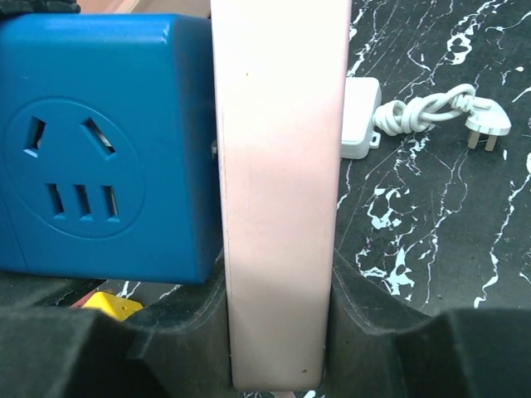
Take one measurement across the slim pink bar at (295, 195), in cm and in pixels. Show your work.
Real span: about 2.6 cm
Opposite edges: (221, 195), (336, 195)
Span in the image = 336 - 221 = 115 px
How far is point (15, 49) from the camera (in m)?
0.066
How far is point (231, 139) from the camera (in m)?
0.077
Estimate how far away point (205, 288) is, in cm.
9.3
